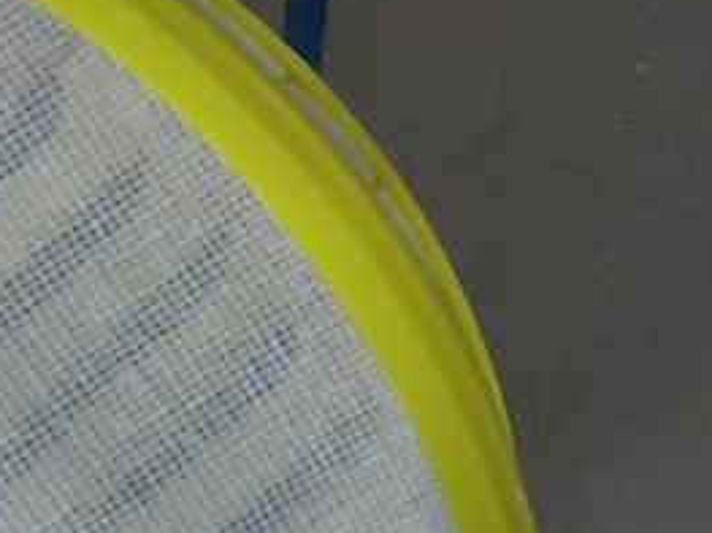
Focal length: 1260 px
The surface at (161, 185) sits 0.158 metres from the camera.
The surface at (439, 453) is at a depth of 0.108 metres.
The image puts the surface at (556, 12) at a depth of 0.297 metres.
A straight line from the surface at (691, 304) to the surface at (686, 420) would be 0.030 metres long.
